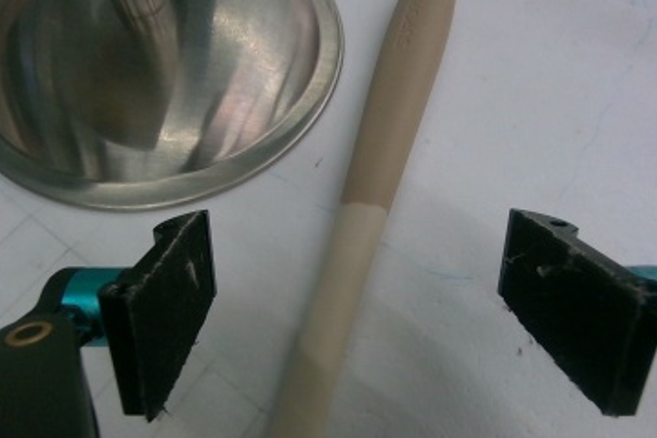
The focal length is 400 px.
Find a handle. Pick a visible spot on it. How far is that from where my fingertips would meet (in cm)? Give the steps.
Where the fingertips would meet: at (347, 241), depth: about 11.2 cm
Handle: at (358, 239), depth: about 11.5 cm
Forward = object depth - fingertip depth = 11.5 - 11.2 = 0.3 cm
Right of the fingertips: about 0.3 cm
Down from the fingertips: about 0.0 cm
Total distance = sqrt(forward^2 + right^2 + down^2) = sqrt(0.3^2 + 0.3^2 + 0.0^2) = 0.4 cm
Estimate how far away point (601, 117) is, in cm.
14.7
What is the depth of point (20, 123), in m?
0.139
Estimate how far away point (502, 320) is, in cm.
11.8
